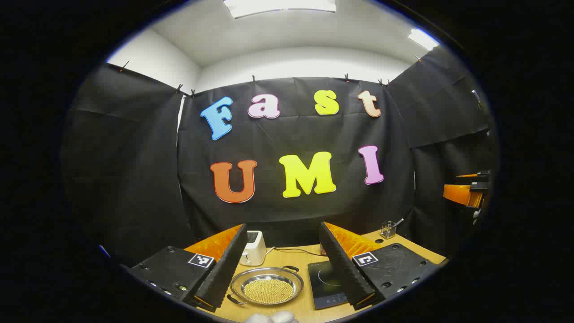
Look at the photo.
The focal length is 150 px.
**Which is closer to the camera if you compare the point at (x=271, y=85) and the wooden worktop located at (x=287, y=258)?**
the wooden worktop located at (x=287, y=258)

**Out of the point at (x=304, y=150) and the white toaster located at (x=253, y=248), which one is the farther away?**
the point at (x=304, y=150)

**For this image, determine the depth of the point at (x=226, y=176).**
81.0 centimetres

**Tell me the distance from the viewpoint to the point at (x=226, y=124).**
85.2 centimetres

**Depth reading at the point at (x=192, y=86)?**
103.5 centimetres

